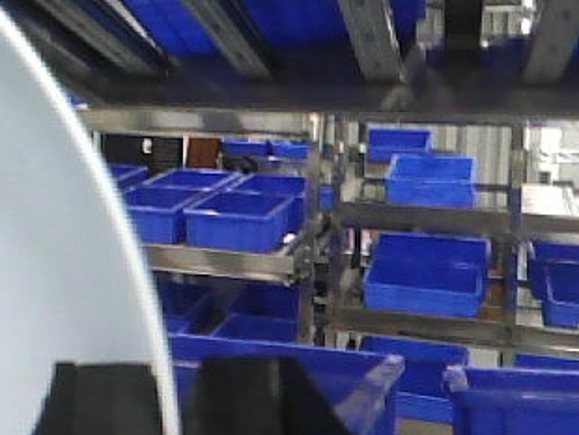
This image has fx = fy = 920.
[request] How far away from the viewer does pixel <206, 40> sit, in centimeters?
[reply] Close to 106.8 centimeters.
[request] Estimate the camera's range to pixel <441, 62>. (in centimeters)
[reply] Approximately 106.9 centimeters.
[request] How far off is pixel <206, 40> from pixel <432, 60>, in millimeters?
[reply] 257 millimeters or so.
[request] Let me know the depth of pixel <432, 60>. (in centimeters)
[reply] I'd estimate 107.2 centimeters.
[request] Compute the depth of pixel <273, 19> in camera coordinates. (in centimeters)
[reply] I'd say 99.1 centimeters.
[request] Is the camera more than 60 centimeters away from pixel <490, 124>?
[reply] yes
